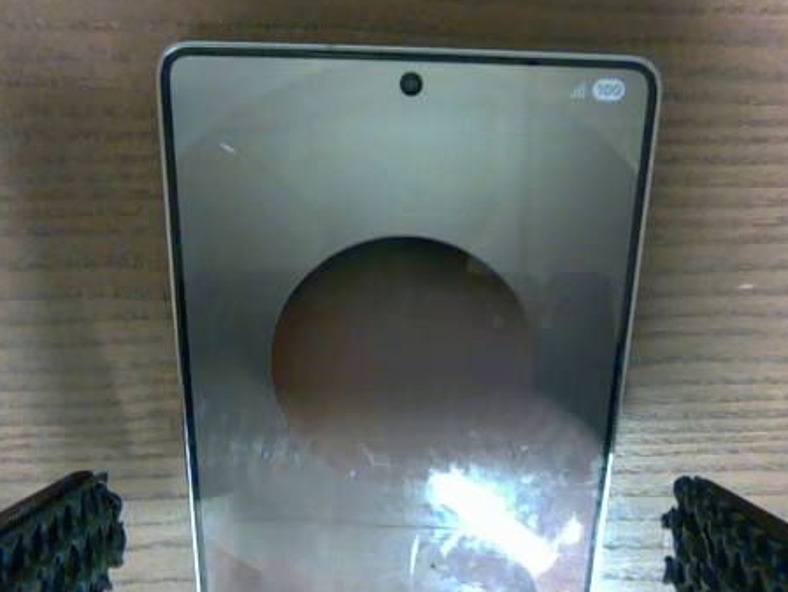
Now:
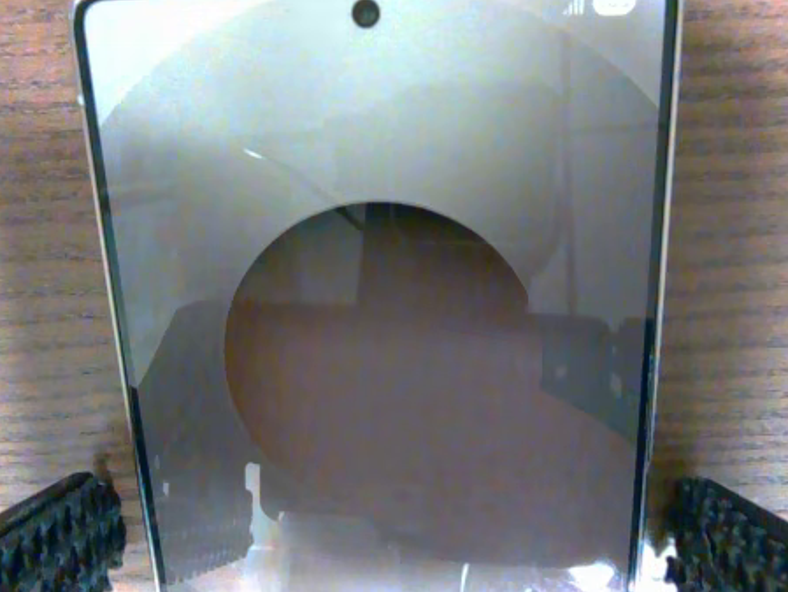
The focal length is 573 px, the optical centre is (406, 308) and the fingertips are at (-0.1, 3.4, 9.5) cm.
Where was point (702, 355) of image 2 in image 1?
[656, 366]
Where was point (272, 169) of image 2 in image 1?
[326, 202]
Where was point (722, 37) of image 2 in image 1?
[687, 115]
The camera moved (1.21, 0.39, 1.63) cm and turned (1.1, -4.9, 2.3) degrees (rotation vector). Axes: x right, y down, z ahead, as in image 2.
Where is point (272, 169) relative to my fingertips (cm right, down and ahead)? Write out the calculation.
Same point in image 1: (326, 202)
Lens distortion: small
Without the rotation = (326, 202) rotated by (-1.1, 4.9, -2.3) degrees = (372, 216)
Shift in x = 372 - 272 = 100 px
Pixels from centre = 372 - 406 = -34 px
Depth = (focal length × move right - pixels from centre × move ahead) / shift = (573 × 1.21 - (-34) × 1.63) / 100 = (693.33 - (-55.42)) / 100 = 748.75 / 100 = 7.5 cm
Right of the camera = (x - centre x) × depth / focal length = (272 - 406) × 7.5 / 573 = -1.8 cm
Down from the camera = (y - centre y) × depth / focal length = (169 - 308) × 7.5 / 573 = -1.8 cm
Offset = (right, down, depth) - fingertips = (-1.8, -1.8, 7.5) - (-0.1, 3.4, 9.5) = (-1.7, -5.2, -2.0) cm
If I closed now, would that point be between the fingertips? no
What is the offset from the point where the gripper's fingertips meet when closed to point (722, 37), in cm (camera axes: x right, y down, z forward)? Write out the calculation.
Same point in image 1: (687, 115)
Lens distortion: small
Without the rotation = (687, 115) rotated by (-1.1, 4.9, -2.3) degrees = (740, 106)
Shift in y = 106 - 37 = 69 px
Pixels from centre = 106 - 308 = -202 px
Depth = (focal length × move down - pixels from centre × move ahead) / shift = (573 × 0.39 - (-202) × 1.63) / 69 = (223.47 - (-329.26)) / 69 = 552.73 / 69 = 8.0 cm
Right of the camera = (x - centre x) × depth / focal length = (722 - 406) × 8.0 / 573 = 4.4 cm
Down from the camera = (y - centre y) × depth / focal length = (37 - 308) × 8.0 / 573 = -3.8 cm
Offset = (right, down, depth) - fingertips = (4.4, -3.8, 8.0) - (-0.1, 3.4, 9.5) = (4.5, -7.2, -1.5) cm
If I closed now, would that point be between the fingertips? no
